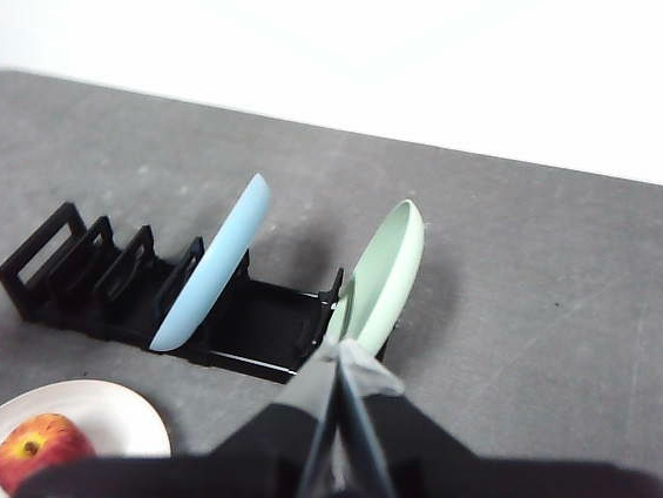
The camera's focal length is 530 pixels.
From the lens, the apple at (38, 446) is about 42.5 cm away.
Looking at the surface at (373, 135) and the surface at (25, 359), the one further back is the surface at (373, 135).
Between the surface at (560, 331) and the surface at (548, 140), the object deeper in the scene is the surface at (548, 140).
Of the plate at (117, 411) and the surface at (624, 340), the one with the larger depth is the surface at (624, 340).
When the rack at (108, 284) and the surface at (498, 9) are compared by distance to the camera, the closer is the rack at (108, 284).
